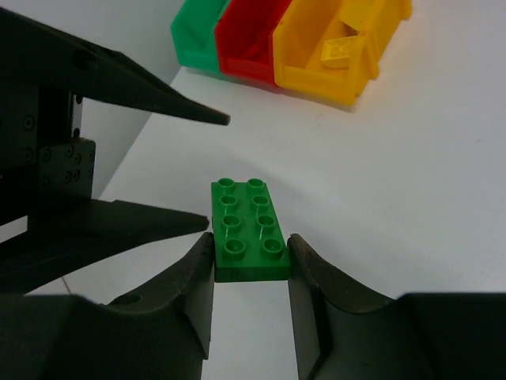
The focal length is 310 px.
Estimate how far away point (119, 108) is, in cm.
64.2
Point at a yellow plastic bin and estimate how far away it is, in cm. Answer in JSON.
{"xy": [330, 43], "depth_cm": 40.8}
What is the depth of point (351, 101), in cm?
36.4
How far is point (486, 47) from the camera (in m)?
0.33
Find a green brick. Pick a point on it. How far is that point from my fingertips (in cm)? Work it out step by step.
Where the fingertips would meet: at (252, 241), depth ≈ 14.9 cm
Green brick: at (251, 252), depth ≈ 13.0 cm
Forward = object depth - fingertip depth = 13.0 - 14.9 = -1.9 cm
Right of the fingertips ≈ 0.0 cm
Down from the fingertips ≈ 0.2 cm
Total distance = sqrt(forward^2 + right^2 + down^2) = sqrt((-1.9)^2 + 0.0^2 + 0.2^2) = 1.9 cm
